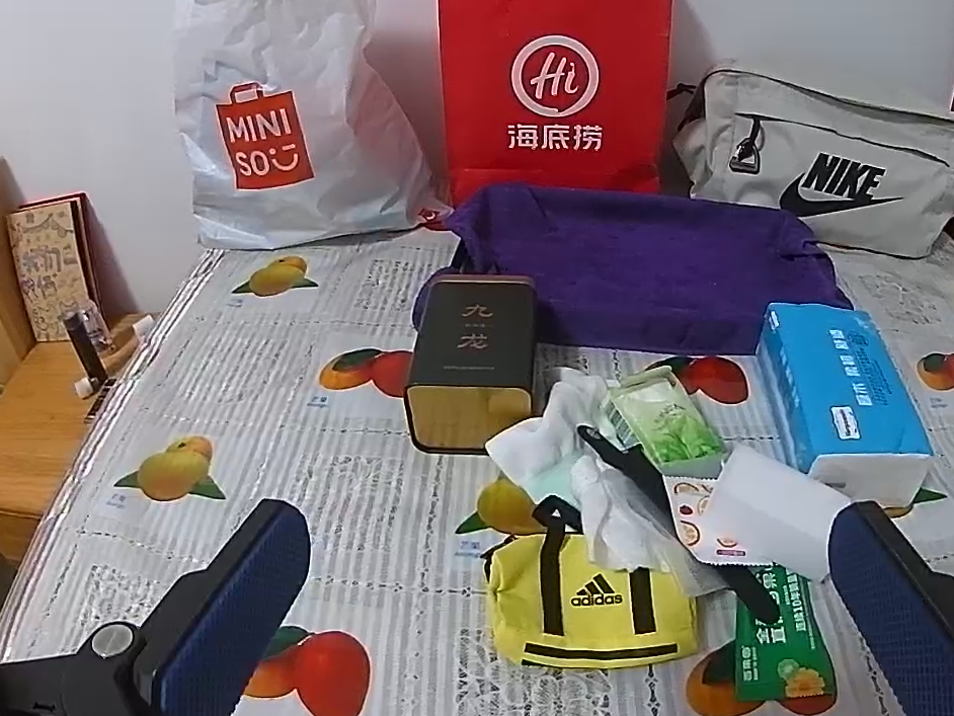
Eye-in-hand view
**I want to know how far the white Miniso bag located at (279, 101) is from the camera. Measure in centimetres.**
about 47.5 centimetres

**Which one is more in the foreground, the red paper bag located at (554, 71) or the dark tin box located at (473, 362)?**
the dark tin box

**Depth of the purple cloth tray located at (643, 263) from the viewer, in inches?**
about 23.2 inches

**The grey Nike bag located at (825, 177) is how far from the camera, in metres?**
about 0.615 metres

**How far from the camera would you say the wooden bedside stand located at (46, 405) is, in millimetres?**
about 613 millimetres

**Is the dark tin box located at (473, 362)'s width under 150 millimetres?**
yes

